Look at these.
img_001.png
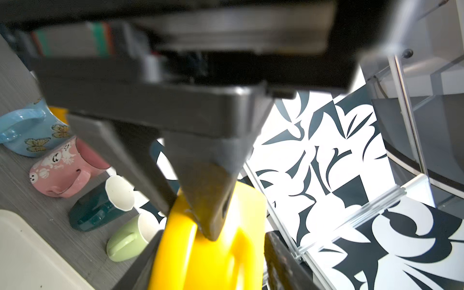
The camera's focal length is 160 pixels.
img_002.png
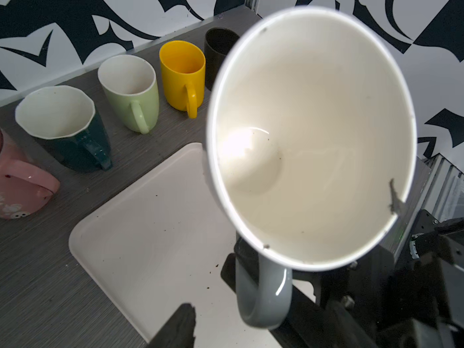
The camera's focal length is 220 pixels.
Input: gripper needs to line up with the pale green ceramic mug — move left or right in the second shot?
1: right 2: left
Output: 2: left
